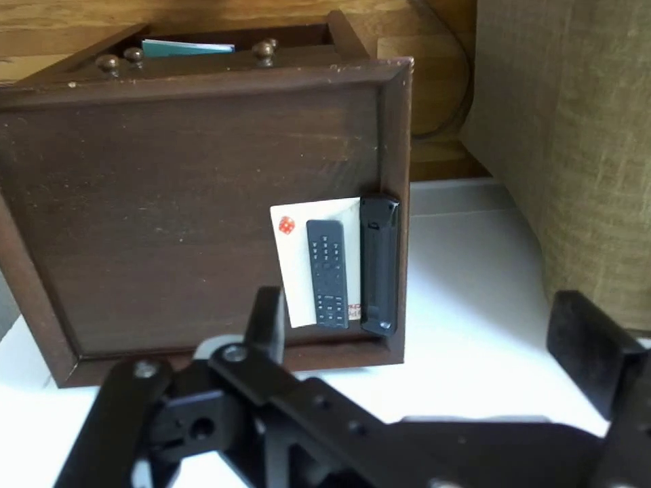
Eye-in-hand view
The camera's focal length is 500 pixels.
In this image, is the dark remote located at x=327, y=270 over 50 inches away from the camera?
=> no
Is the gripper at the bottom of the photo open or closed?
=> The gripper is open, with its two jaws spread wide apart.
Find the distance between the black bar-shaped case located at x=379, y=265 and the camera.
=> approximately 24.3 inches
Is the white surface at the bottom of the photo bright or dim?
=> Bright
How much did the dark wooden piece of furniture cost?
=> I can't tell what it cost from the photo.
